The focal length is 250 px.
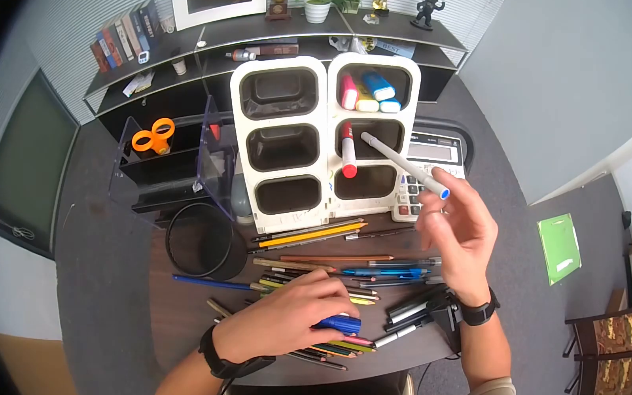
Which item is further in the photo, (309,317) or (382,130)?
(382,130)

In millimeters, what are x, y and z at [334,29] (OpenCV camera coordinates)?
(67, -815, 977)

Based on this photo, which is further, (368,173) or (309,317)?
(368,173)

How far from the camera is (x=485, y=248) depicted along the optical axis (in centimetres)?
20.7

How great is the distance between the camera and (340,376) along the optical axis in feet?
0.950

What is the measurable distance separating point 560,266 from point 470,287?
187.9 cm

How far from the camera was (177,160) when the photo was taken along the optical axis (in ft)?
1.259

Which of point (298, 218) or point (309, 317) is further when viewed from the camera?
point (298, 218)

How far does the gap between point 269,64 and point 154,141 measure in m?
0.160

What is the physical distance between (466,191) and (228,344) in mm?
290

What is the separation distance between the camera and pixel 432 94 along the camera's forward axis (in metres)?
1.319

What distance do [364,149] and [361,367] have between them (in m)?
0.319

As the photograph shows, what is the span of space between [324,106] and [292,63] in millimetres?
61

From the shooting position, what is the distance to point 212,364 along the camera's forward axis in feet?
0.686

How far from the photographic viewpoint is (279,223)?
1.115 ft

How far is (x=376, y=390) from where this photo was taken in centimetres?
40.7

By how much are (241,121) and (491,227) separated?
29.2cm

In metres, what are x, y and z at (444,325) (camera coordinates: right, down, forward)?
(0.174, 0.179, 0.269)

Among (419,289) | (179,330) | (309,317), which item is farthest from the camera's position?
(419,289)

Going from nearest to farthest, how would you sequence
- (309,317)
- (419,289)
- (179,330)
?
(309,317)
(179,330)
(419,289)

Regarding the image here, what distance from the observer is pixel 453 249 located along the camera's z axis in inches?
8.33

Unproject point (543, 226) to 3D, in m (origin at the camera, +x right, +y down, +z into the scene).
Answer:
(1.618, 0.198, 1.168)

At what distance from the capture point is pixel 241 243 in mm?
348
